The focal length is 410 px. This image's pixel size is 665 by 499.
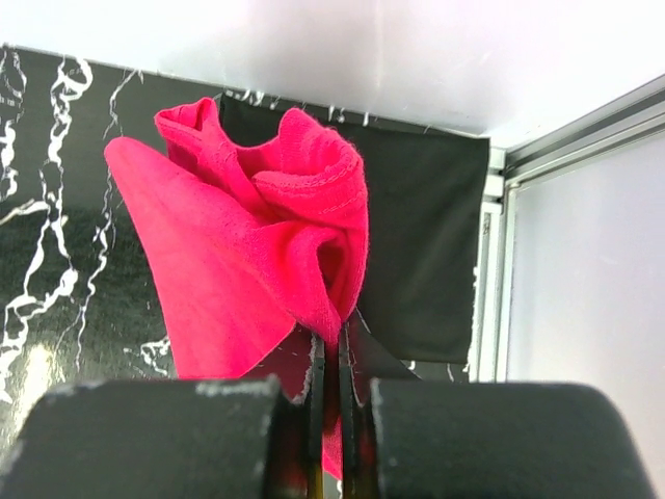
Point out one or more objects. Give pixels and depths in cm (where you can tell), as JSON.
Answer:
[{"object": "red t-shirt", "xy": [239, 260]}, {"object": "black t-shirt", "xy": [426, 239], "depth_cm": 36.6}]

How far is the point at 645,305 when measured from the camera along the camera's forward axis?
280 millimetres

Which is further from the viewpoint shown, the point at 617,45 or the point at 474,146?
the point at 474,146

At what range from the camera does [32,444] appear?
0.031m

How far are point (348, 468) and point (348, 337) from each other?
43 mm

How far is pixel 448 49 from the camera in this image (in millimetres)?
271

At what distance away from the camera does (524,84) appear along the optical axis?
0.993 feet

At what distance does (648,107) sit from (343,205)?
0.287m

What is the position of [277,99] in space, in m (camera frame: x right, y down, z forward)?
(-0.053, -0.139, 0.366)

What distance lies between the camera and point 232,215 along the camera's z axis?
132 mm

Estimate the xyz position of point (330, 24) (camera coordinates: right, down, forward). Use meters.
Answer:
(-0.004, -0.147, 0.259)

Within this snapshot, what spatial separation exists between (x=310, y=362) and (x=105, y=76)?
359mm

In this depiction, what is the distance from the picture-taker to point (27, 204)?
31.9 centimetres

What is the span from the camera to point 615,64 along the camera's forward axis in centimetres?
26.6

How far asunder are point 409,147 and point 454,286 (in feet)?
0.440

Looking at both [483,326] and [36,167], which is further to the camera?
[483,326]

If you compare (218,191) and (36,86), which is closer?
(218,191)

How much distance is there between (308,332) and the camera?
0.108 meters
